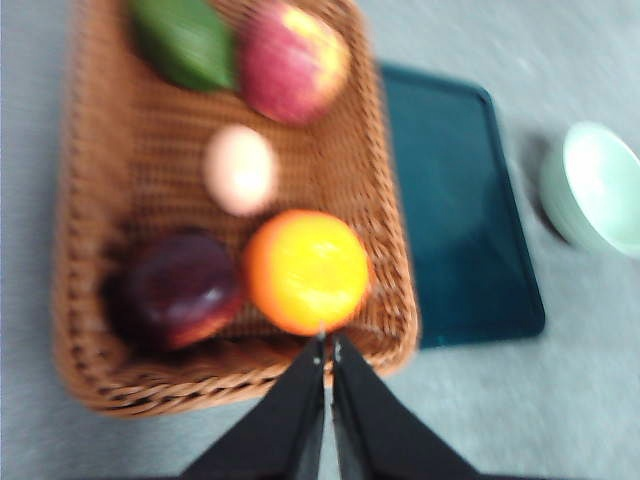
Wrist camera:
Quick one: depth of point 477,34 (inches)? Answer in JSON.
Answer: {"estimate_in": 20.8}
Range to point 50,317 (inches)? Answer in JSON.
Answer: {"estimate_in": 10.1}
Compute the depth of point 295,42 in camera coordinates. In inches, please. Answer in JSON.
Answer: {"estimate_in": 11.6}
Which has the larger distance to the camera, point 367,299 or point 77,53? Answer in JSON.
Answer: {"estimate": "point 367,299"}
